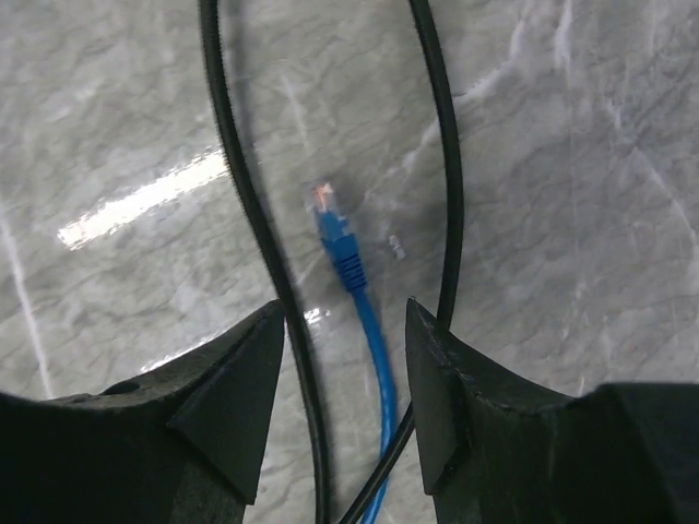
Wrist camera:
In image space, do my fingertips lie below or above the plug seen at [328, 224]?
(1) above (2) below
2
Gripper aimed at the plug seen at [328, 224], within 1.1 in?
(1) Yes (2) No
1
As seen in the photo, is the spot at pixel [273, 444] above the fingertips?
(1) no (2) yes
1
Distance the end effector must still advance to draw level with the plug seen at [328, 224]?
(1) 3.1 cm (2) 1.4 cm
1
